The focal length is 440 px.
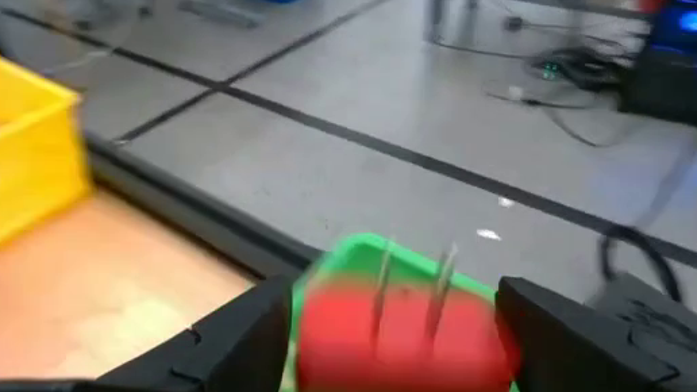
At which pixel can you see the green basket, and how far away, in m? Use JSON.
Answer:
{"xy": [361, 262], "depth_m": 0.132}

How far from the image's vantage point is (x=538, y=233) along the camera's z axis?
134.0 centimetres

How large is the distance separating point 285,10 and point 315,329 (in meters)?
3.04

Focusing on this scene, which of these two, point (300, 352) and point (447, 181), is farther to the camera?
point (447, 181)

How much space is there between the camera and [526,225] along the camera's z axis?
1366 millimetres

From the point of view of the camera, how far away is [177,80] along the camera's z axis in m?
2.16

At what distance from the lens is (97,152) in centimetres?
23.9

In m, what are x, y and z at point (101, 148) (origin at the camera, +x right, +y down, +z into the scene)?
(-0.136, -0.026, 0.240)

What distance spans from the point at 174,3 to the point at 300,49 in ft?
3.90

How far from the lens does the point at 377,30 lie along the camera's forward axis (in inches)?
100.77

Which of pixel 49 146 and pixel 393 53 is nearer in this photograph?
pixel 49 146

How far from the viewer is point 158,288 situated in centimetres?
19.3

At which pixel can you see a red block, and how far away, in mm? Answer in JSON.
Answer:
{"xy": [400, 342], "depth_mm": 86}

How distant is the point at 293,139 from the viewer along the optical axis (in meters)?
1.75

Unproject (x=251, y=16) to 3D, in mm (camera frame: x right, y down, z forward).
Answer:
(-588, -1087, 2693)

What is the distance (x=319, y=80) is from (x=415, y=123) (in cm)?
57.3

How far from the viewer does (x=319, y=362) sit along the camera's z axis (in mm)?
83

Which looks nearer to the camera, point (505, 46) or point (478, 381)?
point (478, 381)

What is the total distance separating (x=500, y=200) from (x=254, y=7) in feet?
7.24
